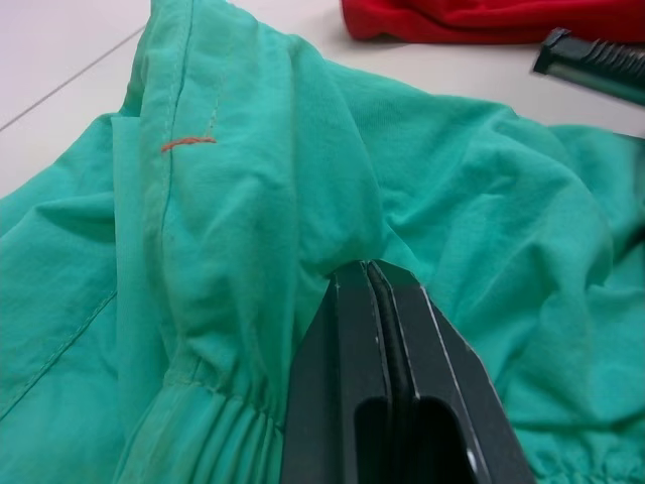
> What depth would a depth sensor at the camera report for the point at x=278, y=238 in millimeters?
It's roughly 78 millimetres from the lens.
> At what distance from the camera does the point at x=82, y=227 appear in millimeters?
Its depth is about 98 millimetres.
> how far the point at x=278, y=238 from the point at x=270, y=85
In millimeters, please.
Around 45 millimetres.
> Find the difference in distance from the camera, the point at x=197, y=128 versus the point at x=163, y=414. In millimeters, please.
Something like 22 millimetres.
